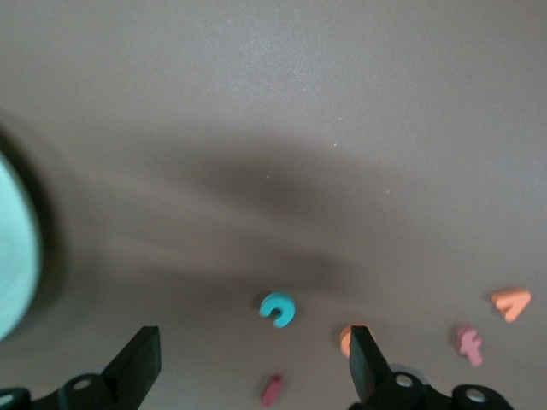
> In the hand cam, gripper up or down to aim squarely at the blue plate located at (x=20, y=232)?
Up in the wrist-cam view.
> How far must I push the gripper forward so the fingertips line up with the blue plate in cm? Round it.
Roughly 6 centimetres.
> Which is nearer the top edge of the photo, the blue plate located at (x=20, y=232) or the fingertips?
The blue plate located at (x=20, y=232) is nearer the top of the photo than the fingertips.
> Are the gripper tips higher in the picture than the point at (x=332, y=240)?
No.
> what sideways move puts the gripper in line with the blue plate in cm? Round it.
Estimate: 16 centimetres left.
